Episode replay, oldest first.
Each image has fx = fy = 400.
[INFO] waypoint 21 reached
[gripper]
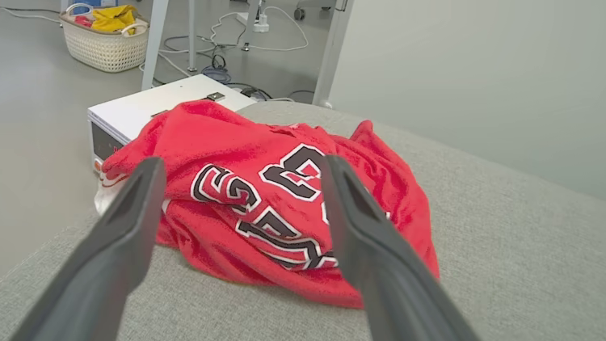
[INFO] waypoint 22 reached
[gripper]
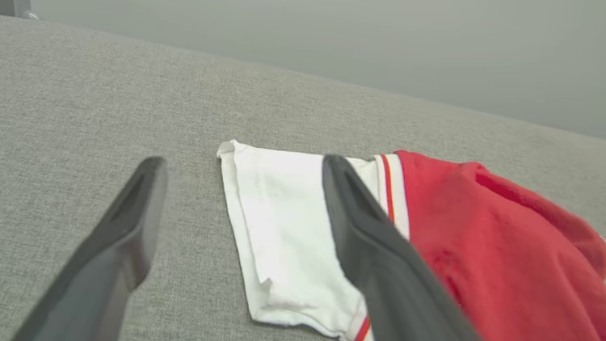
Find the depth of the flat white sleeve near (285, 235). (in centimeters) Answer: 23.3
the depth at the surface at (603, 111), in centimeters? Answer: 77.1
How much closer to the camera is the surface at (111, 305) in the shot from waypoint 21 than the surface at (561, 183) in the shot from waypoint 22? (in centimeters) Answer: 32.4
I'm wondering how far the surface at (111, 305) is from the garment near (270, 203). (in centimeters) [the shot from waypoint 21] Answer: 18.1
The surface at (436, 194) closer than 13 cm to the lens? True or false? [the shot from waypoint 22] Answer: false
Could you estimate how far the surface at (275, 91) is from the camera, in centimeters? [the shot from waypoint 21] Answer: 140.8
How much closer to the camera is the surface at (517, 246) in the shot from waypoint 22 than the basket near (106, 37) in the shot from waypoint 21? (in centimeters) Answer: 94.7
